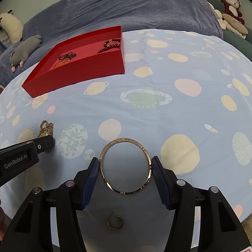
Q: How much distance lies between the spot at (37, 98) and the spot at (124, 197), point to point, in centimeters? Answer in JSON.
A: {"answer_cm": 27.9}
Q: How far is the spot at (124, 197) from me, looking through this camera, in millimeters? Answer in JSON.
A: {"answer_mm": 107}
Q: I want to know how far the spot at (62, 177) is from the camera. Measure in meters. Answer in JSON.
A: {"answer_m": 0.125}
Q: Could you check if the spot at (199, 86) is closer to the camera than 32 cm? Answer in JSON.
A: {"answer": true}
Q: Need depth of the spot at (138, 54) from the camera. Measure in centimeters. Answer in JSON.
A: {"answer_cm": 24.5}
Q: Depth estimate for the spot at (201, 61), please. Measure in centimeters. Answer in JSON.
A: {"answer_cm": 20.9}
